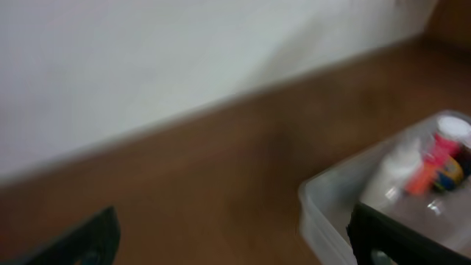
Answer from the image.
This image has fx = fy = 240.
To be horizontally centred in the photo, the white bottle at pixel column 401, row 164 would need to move left.
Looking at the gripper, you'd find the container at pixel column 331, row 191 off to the right in this shot.
